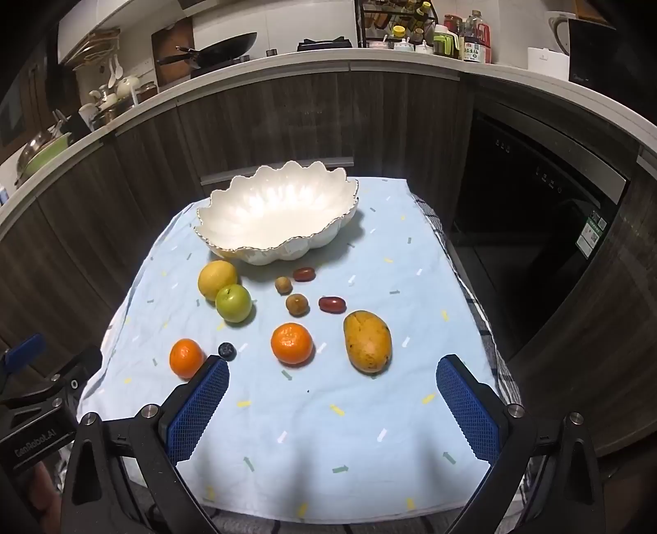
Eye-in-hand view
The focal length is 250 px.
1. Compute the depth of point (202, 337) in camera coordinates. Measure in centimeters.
29.8 cm or so.
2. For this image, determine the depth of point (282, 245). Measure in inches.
Roughly 12.3 in from the viewpoint.
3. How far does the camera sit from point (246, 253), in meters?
Maybe 0.317 m.
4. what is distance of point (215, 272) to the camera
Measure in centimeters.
Roughly 31.3 cm.
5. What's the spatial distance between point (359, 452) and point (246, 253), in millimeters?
Approximately 266 mm.
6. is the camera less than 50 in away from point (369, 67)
yep
